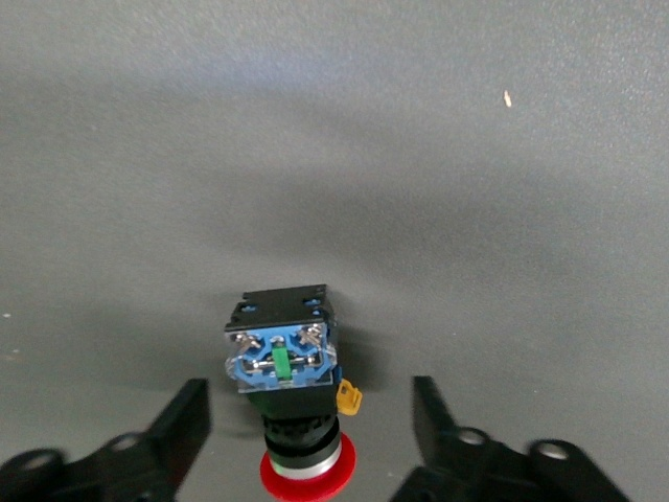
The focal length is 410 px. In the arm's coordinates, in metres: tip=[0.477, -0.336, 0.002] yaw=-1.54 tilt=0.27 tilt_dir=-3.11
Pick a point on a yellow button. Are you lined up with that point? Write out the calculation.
Yellow button: pixel (349, 397)
Spot straight below the gripper: (312, 408)
Gap right in the image ≈ 0.016 m
Gap up in the image ≈ 0.017 m
Image right, in the arm's axes = (cos(yaw), sin(yaw)) = (cos(-1.54), sin(-1.54)) = (0.031, -1.000)
Image up, in the arm's axes = (-sin(yaw), cos(yaw)) = (1.000, 0.031)
Move = gap right × image right + gap up × image up = 0.016 × (0.031, -1.000) + 0.017 × (1.000, 0.031) = (0.017, -0.015) m
Goal = tip + move = (0.477, -0.336) + (0.017, -0.015) = (0.494, -0.351) m
Length of the move = √(0.017² + (-0.015)²) = 0.023 m
Lined up (within 0.02 m)? 0.023 ≥ 0.02, so no
